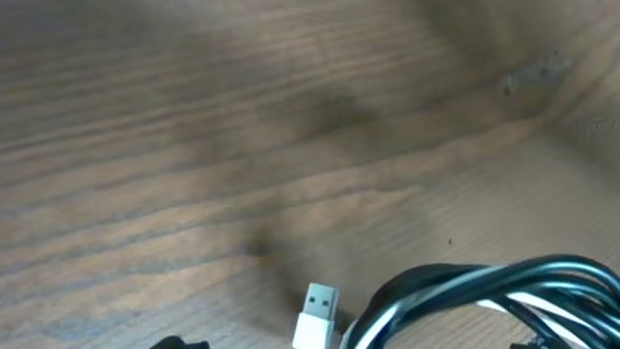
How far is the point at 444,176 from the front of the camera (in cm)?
31.9

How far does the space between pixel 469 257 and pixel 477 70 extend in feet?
0.43

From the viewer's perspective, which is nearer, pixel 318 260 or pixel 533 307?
pixel 533 307

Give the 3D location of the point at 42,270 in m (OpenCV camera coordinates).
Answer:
(-0.115, 0.042, 0.230)

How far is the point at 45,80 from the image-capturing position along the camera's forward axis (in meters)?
0.24

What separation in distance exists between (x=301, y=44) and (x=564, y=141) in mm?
216

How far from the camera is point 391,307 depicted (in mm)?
151

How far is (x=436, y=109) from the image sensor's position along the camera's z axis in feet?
1.07

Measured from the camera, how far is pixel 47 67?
0.25m

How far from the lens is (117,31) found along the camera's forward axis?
0.857ft

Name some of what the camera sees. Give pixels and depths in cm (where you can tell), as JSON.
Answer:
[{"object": "coil", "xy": [485, 292], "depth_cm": 13.9}, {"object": "white plug", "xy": [320, 303]}]

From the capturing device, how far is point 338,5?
314 millimetres

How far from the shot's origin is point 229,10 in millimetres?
286

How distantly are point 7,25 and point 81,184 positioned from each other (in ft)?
0.26

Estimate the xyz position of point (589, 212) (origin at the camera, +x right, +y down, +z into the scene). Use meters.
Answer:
(0.214, 0.029, 0.365)

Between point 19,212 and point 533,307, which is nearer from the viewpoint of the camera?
point 533,307

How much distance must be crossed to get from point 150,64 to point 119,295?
0.372 feet

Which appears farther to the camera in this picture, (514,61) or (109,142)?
(514,61)
